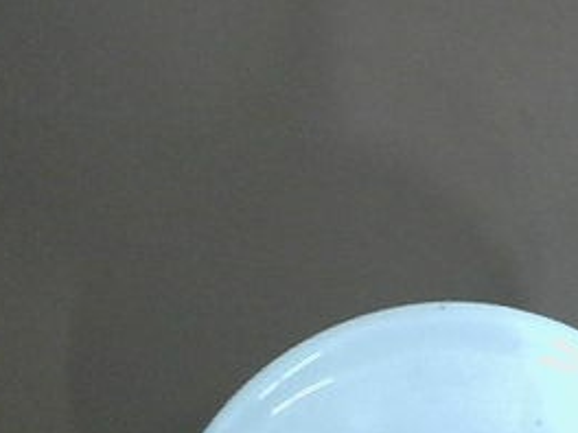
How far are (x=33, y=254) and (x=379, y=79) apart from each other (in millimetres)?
91

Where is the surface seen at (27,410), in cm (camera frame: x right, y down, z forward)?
(-6.0, 4.4, 25.0)

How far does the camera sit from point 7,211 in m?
0.248

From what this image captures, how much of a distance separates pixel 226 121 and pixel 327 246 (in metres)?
0.038

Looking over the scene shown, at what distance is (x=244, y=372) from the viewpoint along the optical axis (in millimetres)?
245

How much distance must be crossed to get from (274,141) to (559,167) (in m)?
0.068

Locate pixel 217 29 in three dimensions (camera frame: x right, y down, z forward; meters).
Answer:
(-0.017, -0.044, 0.241)

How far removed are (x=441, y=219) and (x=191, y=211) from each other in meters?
0.059

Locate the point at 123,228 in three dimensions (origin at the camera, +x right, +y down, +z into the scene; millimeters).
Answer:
(-38, 2, 245)

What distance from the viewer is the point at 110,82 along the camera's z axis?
244 mm

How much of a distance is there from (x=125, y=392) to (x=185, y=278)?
0.030 metres

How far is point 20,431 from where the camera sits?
251mm

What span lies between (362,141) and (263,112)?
0.080 ft

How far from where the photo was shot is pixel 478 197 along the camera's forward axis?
9.35 inches

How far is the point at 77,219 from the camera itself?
24.6 centimetres

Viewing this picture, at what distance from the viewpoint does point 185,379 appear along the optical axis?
24.6 cm

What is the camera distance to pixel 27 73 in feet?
0.805

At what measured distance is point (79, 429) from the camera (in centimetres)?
24.9
